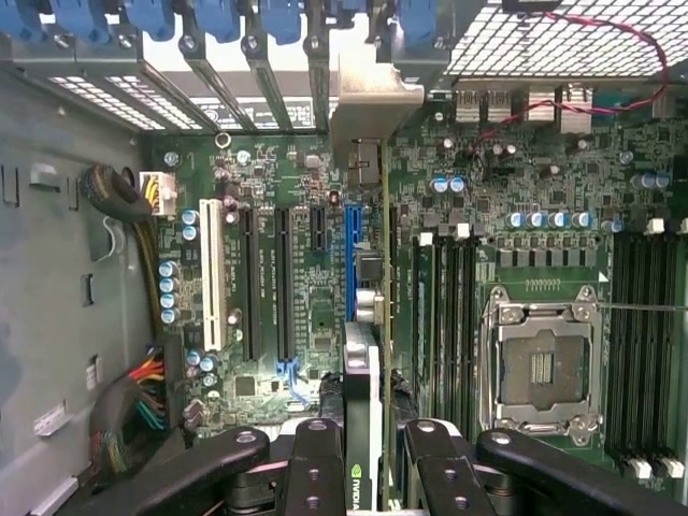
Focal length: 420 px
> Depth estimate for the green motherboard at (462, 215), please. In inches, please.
9.8 in
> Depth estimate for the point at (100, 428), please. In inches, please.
7.4 in
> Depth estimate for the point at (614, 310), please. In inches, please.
10.2 in
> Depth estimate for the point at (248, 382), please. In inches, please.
10.1 in
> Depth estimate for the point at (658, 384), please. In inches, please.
10.3 in
